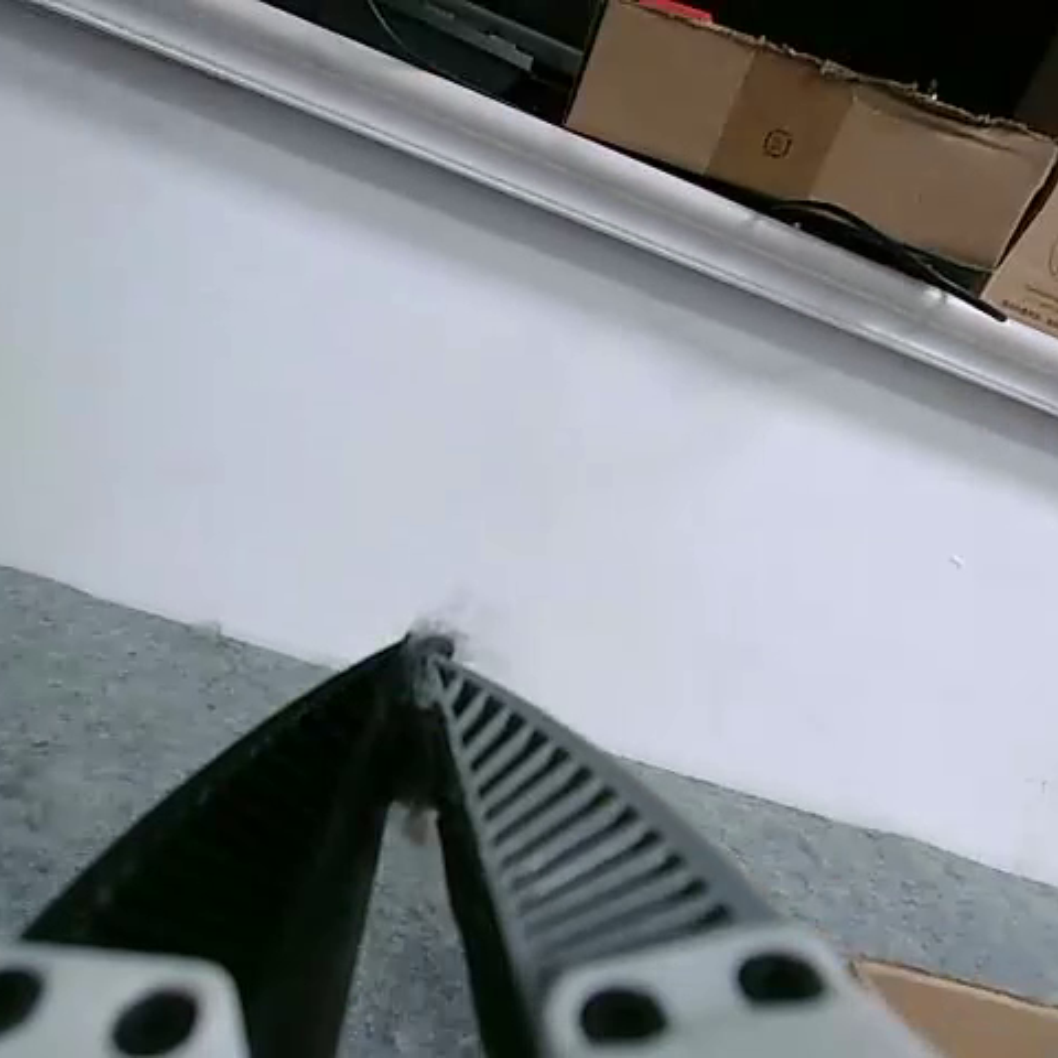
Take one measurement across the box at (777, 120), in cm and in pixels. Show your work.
Physical size: about 18.1 cm
Edge pixels: (590, 56), (1031, 209)
Apparent size = sqrt((1031 - 590)^2 + (209 - 56)^2) = 467 px
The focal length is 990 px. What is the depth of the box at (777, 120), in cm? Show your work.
Distance from the camera = focal length * physical size / apparent size = 990 * 18.1 / 467 = 38.4 cm
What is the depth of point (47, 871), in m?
0.31
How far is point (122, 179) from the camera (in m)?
0.42
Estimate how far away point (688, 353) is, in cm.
46.1
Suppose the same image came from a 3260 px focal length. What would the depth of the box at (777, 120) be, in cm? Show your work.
Distance from the camera = focal length * physical size / apparent size = 3260 * 18.1 / 467 = 126.4 cm
